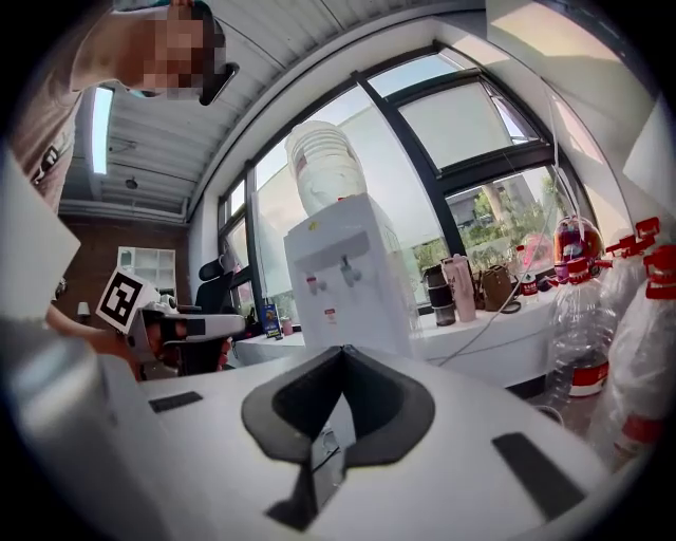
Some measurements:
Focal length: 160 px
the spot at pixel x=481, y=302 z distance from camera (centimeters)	58.0
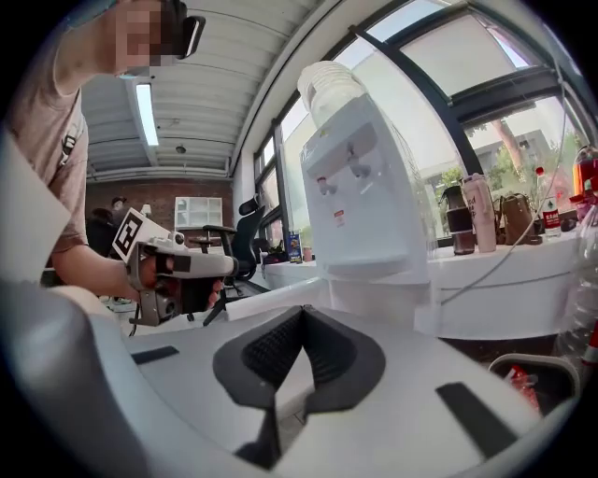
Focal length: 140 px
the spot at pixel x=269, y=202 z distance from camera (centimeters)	218.1
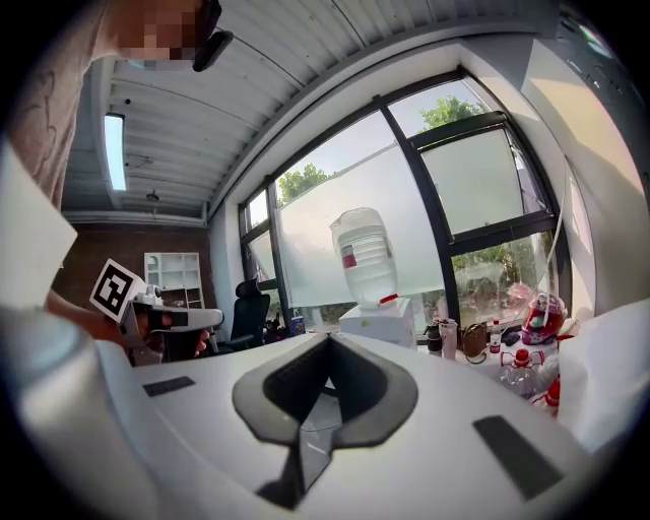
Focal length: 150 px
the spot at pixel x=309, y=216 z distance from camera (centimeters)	160.4
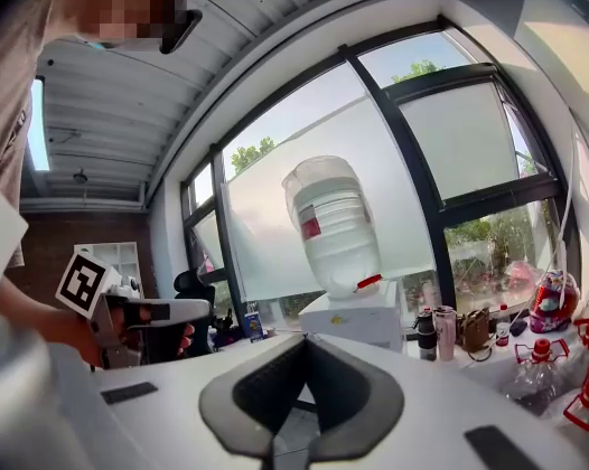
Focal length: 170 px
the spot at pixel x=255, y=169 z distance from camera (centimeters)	151.4
